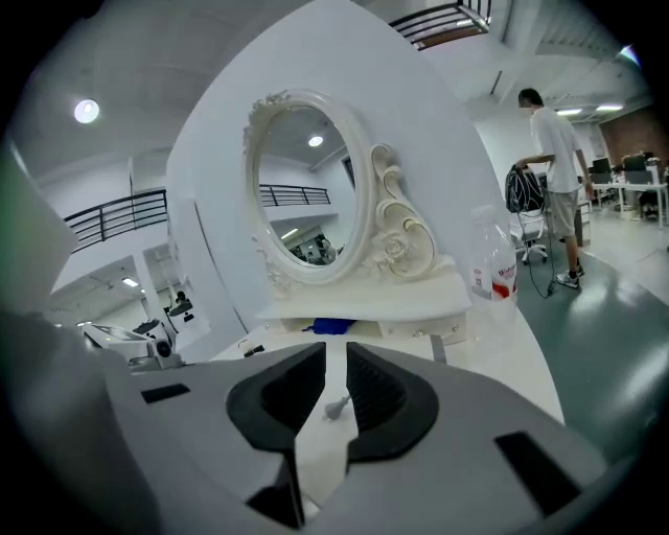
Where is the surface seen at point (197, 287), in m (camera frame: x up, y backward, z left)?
(-0.169, -1.000, 1.103)

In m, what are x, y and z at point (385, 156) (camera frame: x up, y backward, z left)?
(0.241, -0.296, -0.105)

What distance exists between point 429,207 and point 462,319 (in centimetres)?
23.4

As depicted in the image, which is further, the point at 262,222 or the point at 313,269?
the point at 262,222

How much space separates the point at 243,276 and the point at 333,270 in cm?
74.3

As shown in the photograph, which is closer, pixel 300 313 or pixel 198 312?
pixel 300 313

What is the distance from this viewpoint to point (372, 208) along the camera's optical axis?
0.347 metres

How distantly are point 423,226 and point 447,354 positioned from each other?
256 mm

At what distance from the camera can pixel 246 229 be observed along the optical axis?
2.395 ft

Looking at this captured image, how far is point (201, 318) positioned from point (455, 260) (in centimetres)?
172.5

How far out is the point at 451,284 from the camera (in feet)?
0.918

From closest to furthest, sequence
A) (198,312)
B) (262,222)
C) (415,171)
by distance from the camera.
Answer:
1. (415,171)
2. (262,222)
3. (198,312)

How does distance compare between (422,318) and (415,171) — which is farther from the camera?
(415,171)

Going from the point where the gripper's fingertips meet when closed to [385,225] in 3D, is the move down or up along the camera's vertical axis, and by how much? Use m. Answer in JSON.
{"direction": "up", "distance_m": 0.149}

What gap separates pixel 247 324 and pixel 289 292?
0.882m

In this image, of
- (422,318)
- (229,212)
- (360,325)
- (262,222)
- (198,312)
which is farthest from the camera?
(198,312)

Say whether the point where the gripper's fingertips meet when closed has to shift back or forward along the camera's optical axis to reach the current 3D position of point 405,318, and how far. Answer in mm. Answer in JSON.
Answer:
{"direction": "forward", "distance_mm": 150}

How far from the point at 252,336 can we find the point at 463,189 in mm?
880

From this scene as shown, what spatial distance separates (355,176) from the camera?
0.340m

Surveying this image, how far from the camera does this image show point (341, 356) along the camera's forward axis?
1.130 feet

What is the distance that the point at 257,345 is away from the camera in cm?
53.4

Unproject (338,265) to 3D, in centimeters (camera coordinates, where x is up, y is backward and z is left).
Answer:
(0.2, -44.9, -0.3)

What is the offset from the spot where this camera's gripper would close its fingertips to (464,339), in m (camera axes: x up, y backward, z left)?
(-0.082, -0.125, -0.244)

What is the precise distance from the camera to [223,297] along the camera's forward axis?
1138 mm

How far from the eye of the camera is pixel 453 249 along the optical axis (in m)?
0.301

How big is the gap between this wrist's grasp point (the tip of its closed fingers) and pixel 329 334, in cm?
38.1

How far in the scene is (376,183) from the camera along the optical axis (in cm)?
32.6
